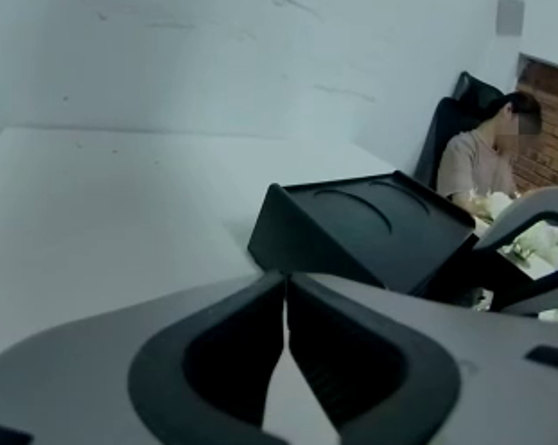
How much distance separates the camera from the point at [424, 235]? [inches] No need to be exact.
The camera is 11 in from the point at [424, 235].

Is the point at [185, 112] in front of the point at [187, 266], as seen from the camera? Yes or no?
no

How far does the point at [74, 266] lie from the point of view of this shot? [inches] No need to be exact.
8 in from the camera.

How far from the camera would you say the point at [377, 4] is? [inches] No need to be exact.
20 in or so.

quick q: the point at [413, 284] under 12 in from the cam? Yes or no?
yes

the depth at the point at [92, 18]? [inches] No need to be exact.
That's 10 in.

